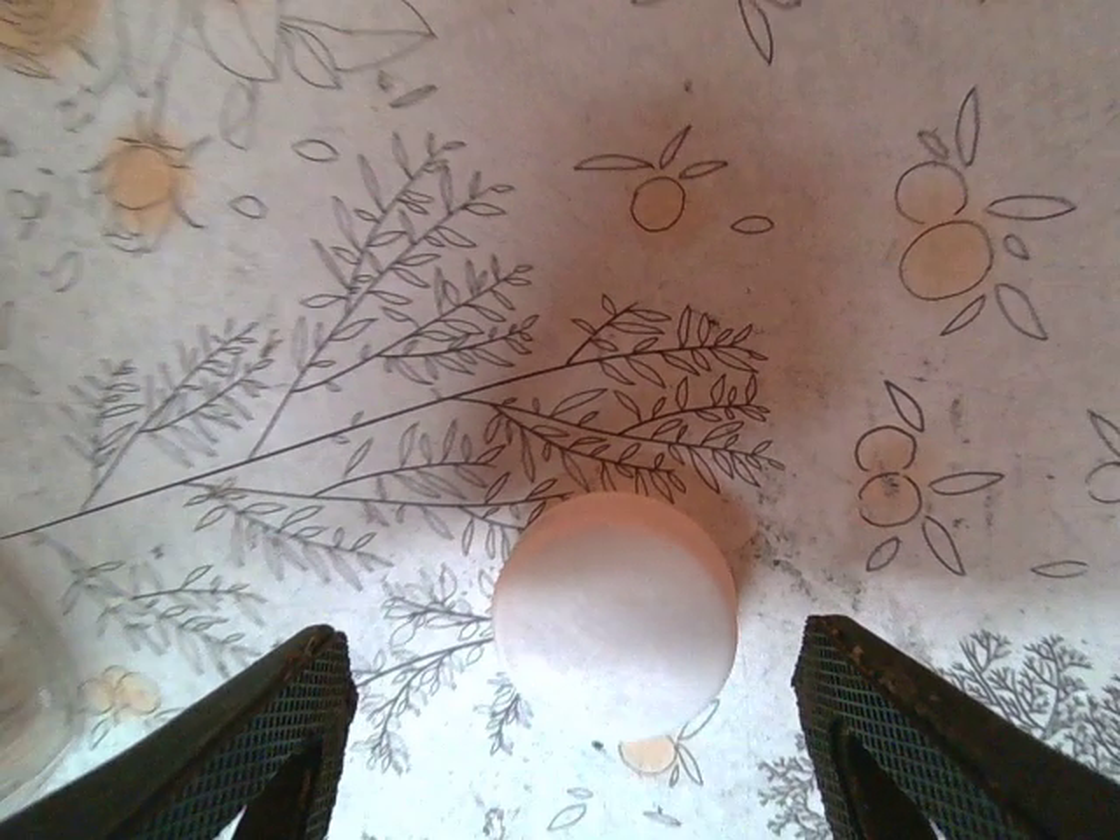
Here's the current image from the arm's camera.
| the white cap located at 613,604 width across (millimetres) | 37 |
| depth reading for the white cap located at 613,604 (millimetres) | 100 |
